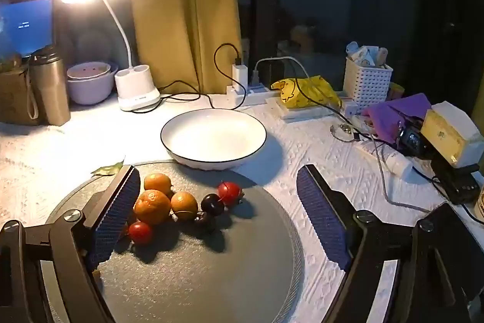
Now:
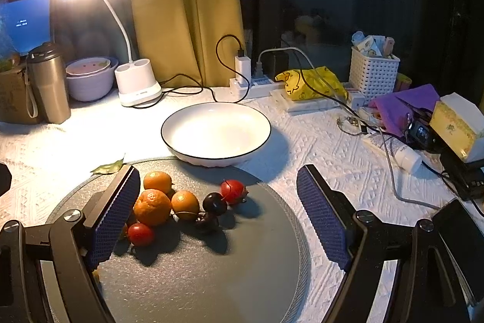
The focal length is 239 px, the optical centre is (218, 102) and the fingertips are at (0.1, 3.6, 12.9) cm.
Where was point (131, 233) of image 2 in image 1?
[131, 231]
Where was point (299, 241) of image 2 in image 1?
[293, 241]
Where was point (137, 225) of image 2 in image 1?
[138, 223]
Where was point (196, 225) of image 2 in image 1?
[194, 224]
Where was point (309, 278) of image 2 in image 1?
[302, 276]
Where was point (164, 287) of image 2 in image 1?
[163, 283]
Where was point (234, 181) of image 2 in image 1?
[231, 184]
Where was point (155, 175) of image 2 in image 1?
[154, 177]
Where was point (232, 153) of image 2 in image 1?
[229, 157]
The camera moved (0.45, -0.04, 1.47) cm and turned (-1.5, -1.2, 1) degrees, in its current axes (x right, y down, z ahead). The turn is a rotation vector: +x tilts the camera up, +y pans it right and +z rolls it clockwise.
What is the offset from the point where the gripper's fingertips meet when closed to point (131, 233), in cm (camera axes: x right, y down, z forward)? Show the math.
In image 1: (131, 231)
Lens distortion: too large to triangulate
Estimated depth ≈ 21.1 cm
Right of the camera ≈ -9.2 cm
Down from the camera ≈ 13.7 cm
From the fingertips = (right, down, depth) − fingertips = (-9.2, 13.7, 21.1) − (0.1, 3.6, 12.9) = (-9.3, 10.1, 8.2) cm
Would the fingertips close on that exact spot? no
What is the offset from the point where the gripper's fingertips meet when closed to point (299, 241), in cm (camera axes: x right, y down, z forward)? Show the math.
In image 1: (293, 241)
Lens distortion: too large to triangulate
Estimated depth ≈ 21.8 cm
Right of the camera ≈ 8.9 cm
Down from the camera ≈ 15.2 cm
From the fingertips = (right, down, depth) − fingertips = (8.9, 15.2, 21.8) − (0.1, 3.6, 12.9) = (8.8, 11.6, 8.9) cm
Would the fingertips close on that exact spot? no
